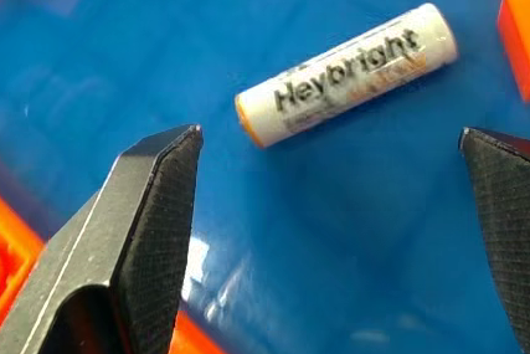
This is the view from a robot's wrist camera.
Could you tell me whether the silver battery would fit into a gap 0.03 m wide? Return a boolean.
True
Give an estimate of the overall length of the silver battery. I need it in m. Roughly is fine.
0.05 m
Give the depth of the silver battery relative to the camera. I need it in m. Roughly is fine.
0.11 m
